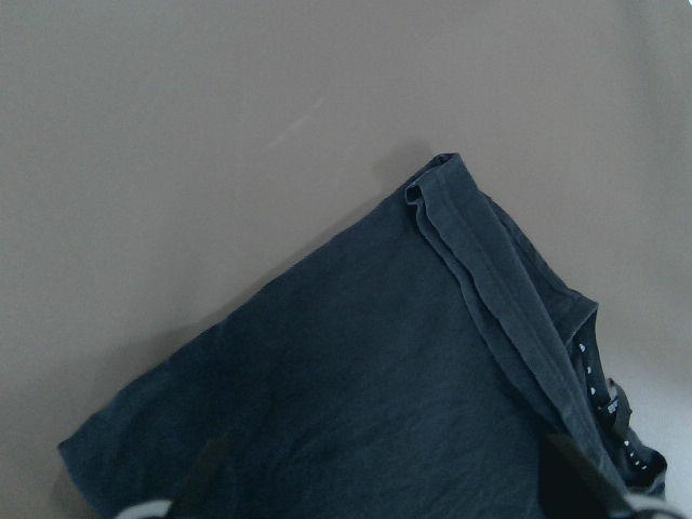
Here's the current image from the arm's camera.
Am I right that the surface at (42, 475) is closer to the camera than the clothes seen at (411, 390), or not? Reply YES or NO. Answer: YES
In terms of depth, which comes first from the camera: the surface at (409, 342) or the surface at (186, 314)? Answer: In this photo, of the surface at (409, 342) and the surface at (186, 314), the one closer to the camera is the surface at (186, 314).
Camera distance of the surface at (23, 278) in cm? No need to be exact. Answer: The camera is separated from the surface at (23, 278) by 24 centimeters.
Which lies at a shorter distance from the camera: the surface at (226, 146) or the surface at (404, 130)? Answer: Looking at the surface at (226, 146) and the surface at (404, 130), what sits nearer the lens is the surface at (226, 146).
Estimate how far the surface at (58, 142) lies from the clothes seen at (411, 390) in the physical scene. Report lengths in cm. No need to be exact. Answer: The straight-line distance between the clothes seen at (411, 390) and the surface at (58, 142) is 24 centimeters.
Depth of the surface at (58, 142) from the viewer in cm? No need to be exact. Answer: From where the picture was taken, the surface at (58, 142) is about 25 centimeters away.
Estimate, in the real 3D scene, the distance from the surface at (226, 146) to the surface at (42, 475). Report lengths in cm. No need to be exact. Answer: Measured in 3D, the distance from the surface at (226, 146) to the surface at (42, 475) is 19 centimeters.
